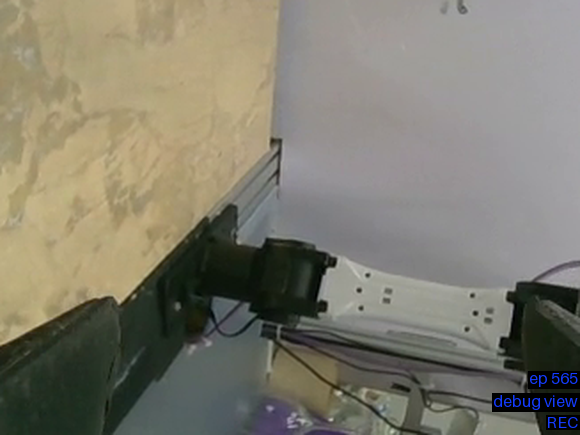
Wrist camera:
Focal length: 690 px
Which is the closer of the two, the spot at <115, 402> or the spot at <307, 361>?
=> the spot at <115, 402>
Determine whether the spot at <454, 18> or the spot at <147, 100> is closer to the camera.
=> the spot at <147, 100>
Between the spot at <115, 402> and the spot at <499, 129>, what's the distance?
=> 0.59 m
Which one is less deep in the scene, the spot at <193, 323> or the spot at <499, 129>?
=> the spot at <193, 323>
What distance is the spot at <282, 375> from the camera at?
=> 1.21 m
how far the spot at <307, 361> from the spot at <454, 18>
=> 0.62 m
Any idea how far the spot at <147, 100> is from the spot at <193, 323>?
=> 0.28 m
